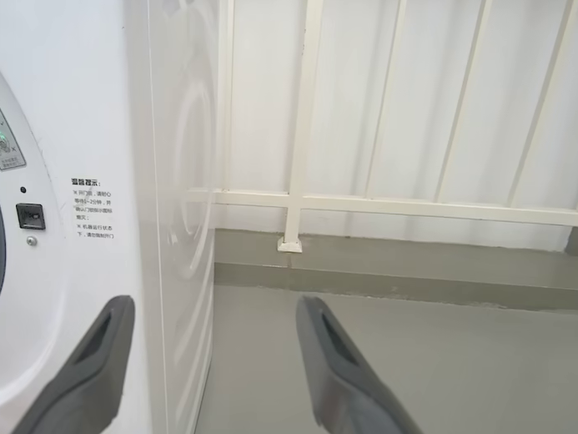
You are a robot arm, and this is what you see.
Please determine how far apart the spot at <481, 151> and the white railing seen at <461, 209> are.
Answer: about 0.173 m
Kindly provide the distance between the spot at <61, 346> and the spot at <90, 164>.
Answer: about 0.168 m
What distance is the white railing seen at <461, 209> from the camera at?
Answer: about 1.314 m
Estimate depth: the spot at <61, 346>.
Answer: about 0.319 m
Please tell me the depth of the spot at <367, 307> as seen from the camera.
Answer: about 1.159 m
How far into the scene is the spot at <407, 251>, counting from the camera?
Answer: about 1.368 m
